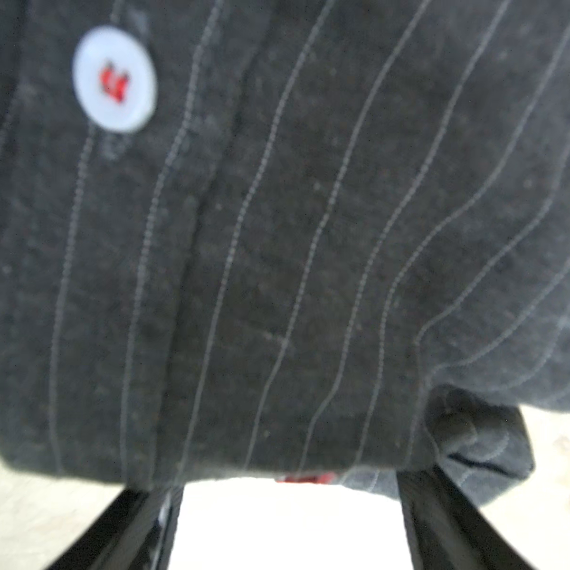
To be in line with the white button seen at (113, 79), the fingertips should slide 2.3cm to the left.
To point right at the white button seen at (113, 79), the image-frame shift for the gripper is up.
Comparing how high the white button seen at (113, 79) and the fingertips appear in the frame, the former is higher.
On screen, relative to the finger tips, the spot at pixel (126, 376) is higher.
